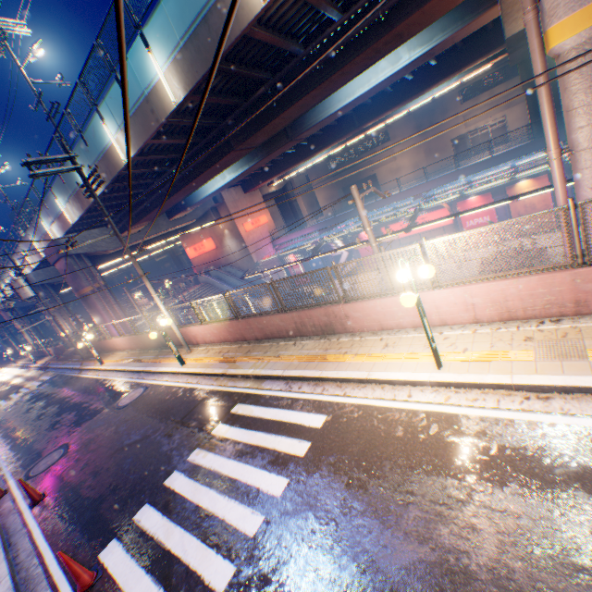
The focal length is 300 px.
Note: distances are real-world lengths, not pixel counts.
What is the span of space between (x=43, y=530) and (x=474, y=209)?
1864 centimetres

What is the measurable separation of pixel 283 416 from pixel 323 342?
285 centimetres

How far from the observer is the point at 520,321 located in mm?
6324

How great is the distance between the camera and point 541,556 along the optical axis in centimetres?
318

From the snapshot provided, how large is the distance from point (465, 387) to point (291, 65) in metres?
12.6

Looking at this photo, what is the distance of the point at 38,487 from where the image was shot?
9023mm

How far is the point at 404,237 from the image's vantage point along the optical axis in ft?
97.5

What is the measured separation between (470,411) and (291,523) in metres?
3.51

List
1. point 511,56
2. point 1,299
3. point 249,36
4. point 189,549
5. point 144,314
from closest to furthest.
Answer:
1. point 189,549
2. point 249,36
3. point 144,314
4. point 511,56
5. point 1,299

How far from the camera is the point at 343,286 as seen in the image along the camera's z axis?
328 inches

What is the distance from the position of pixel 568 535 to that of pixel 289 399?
5.50 meters

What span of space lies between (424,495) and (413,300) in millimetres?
2968

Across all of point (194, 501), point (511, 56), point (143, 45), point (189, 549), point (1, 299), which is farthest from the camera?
point (1, 299)

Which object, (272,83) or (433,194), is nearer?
(272,83)

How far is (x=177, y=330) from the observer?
541 inches

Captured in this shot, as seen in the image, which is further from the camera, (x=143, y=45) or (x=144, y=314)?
(x=144, y=314)

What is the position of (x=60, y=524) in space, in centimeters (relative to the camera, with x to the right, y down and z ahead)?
(-557, 542, 701)

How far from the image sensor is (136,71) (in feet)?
38.3

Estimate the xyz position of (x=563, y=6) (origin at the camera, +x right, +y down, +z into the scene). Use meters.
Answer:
(4.66, -5.04, 5.15)

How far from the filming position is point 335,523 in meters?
4.40

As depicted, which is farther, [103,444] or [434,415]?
[103,444]

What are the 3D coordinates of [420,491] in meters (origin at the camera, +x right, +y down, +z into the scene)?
(1.81, 2.84, 4.30)

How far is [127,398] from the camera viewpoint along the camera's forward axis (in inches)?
504
